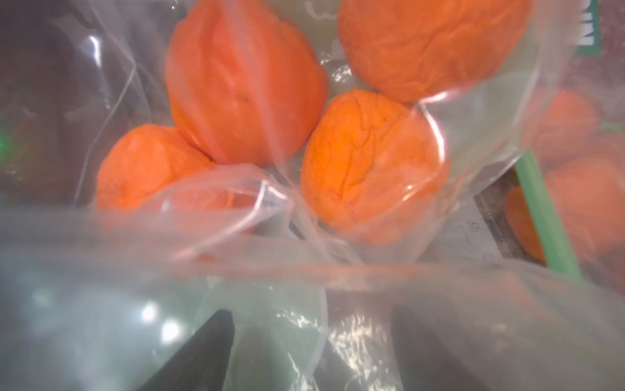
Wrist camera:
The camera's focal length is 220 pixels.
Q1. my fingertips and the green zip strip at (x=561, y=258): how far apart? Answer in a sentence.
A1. I'd put it at 125 mm.

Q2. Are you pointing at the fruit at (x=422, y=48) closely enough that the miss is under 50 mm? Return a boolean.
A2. False

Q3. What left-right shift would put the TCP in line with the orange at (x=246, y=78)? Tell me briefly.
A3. For the orange at (x=246, y=78): 28 mm left.

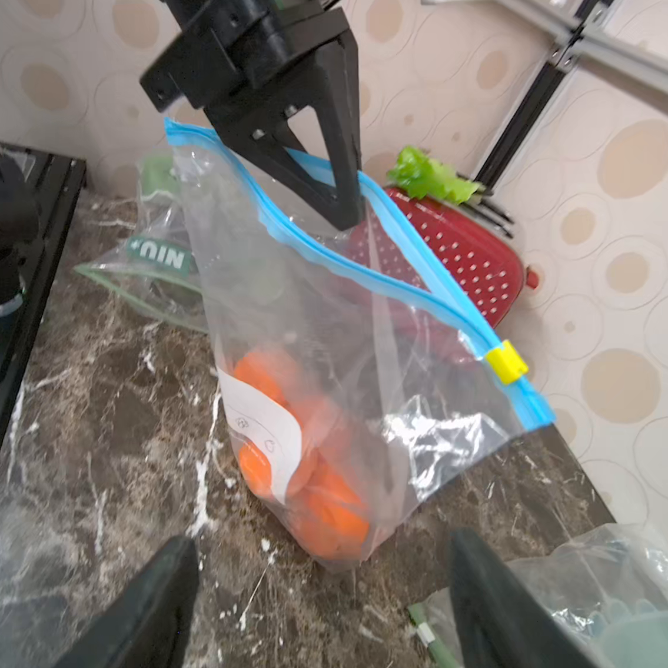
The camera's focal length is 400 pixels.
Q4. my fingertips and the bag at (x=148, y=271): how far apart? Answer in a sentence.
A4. I'd put it at 392 mm.

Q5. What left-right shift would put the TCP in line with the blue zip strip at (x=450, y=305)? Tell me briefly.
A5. For the blue zip strip at (x=450, y=305): 60 mm right.

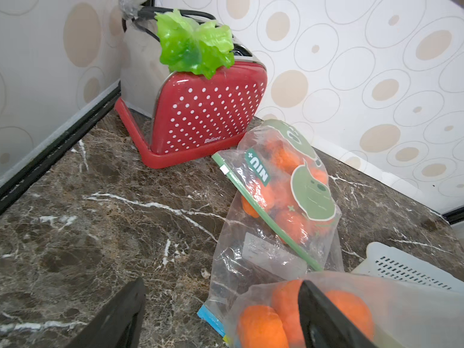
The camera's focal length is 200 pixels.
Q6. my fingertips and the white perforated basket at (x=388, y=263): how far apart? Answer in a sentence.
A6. I'd put it at 425 mm.

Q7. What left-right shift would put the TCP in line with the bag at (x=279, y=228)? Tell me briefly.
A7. For the bag at (x=279, y=228): 105 mm right.

